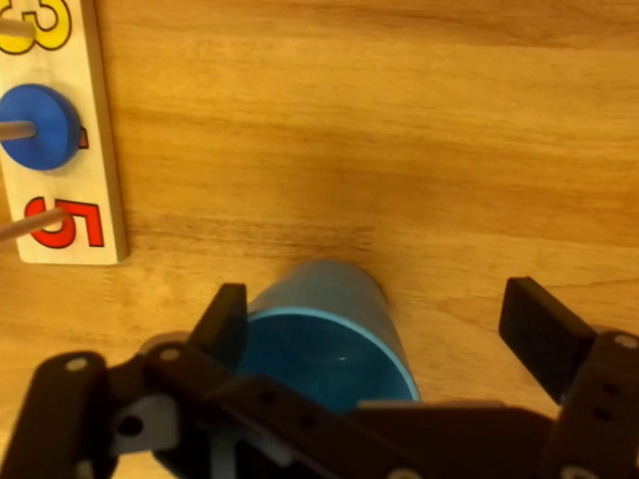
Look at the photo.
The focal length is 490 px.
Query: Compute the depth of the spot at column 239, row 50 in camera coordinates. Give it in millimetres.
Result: 211 millimetres.
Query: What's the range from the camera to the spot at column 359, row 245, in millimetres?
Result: Around 229 millimetres.
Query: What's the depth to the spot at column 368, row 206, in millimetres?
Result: Maybe 223 millimetres.
